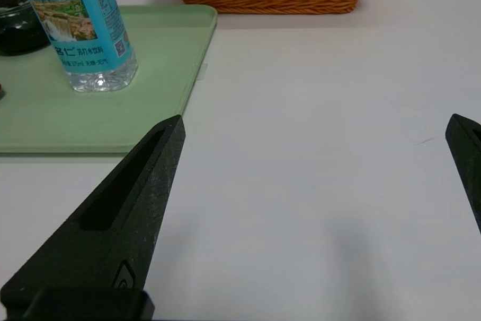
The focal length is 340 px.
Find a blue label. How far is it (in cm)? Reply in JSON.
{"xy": [73, 1], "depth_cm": 26.5}
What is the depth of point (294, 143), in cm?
27.2
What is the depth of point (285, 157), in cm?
26.1
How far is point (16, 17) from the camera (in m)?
0.357
